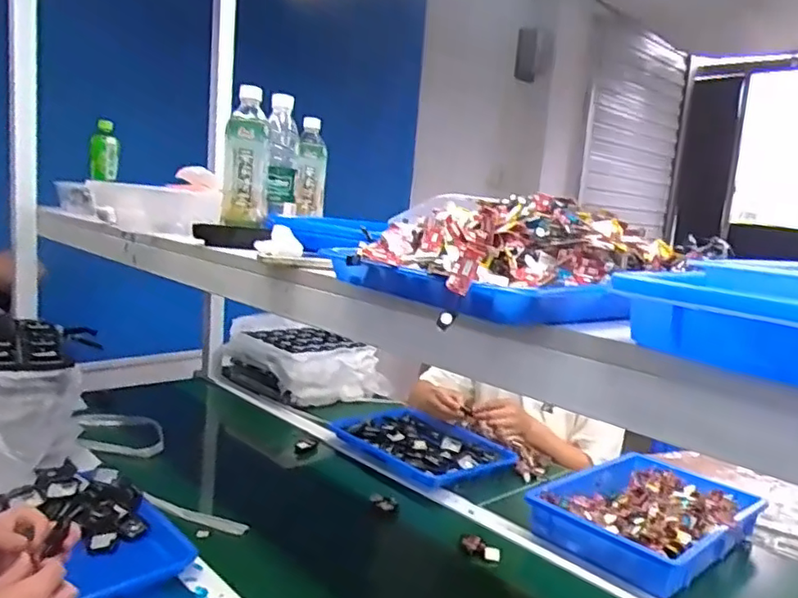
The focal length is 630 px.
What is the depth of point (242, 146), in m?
0.822
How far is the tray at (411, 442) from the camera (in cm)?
120.2
